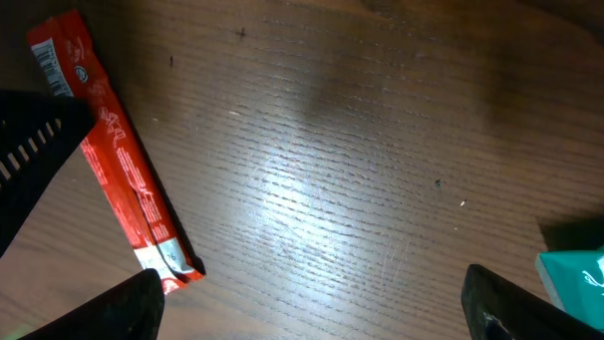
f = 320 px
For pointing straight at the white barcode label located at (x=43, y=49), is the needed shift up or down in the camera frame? In the camera picture, the vertical way to aim at the white barcode label located at (x=43, y=49) is up.
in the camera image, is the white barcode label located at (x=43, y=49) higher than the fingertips Yes.
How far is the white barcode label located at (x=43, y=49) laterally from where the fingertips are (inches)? Relative to the jaws, the side-to-side position of the white barcode label located at (x=43, y=49) is 5.1 inches left.
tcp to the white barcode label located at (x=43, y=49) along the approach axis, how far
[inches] The white barcode label located at (x=43, y=49) lies ahead of the gripper tips, along the gripper axis, by 3.8 inches.
